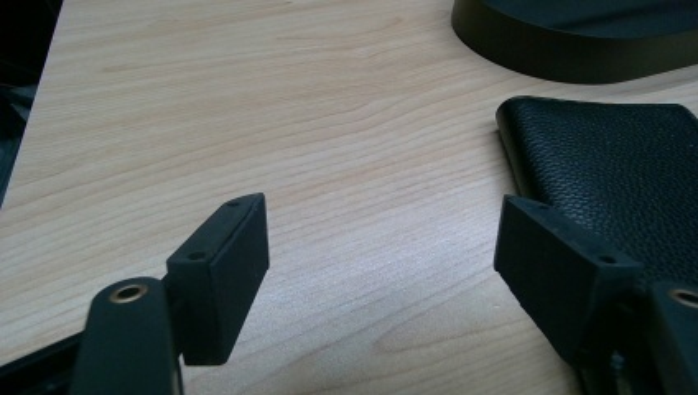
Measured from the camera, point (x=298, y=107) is 21.0 centimetres away.
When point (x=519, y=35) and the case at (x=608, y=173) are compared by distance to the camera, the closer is the case at (x=608, y=173).
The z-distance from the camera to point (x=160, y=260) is 14.6 centimetres.
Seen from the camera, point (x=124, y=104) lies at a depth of 21.1 centimetres.
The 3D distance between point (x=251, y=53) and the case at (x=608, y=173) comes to 22.2 centimetres.
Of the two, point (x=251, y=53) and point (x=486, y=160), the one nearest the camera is point (x=486, y=160).
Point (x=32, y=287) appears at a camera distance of 13.9 centimetres.
